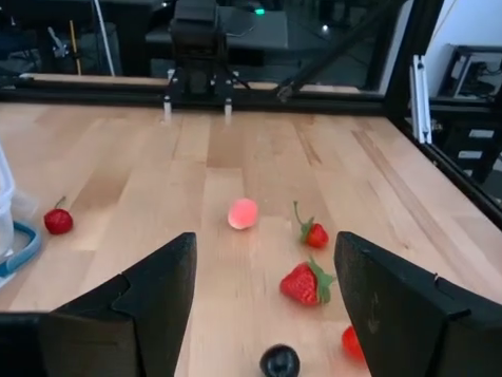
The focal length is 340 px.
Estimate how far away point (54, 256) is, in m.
0.304
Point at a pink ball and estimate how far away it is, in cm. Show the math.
Position in the image: (244, 212)
Edge pixels: (228, 214), (257, 214)
Size in pixels = 257 - 228 = 29 px
Real size ≈ 3.0 cm
Depth = focal length · real size / size in pixels = 340 · 3.0 / 29 = 35.2 cm
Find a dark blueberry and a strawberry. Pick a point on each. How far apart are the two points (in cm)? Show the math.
Dark blueberry: pixel (281, 352), depth ≈ 21.8 cm
Strawberry: pixel (305, 283), depth ≈ 26.7 cm
Gap across the image ≈ 4.0 cm
Depth gap = 26.7 - 21.8 = 4.9 cm
Distance = √(gap across the image² + depth gap²) = √(4.0² + 4.9²) = 6.3 cm
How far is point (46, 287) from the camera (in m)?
0.275
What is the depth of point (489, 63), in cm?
287.5
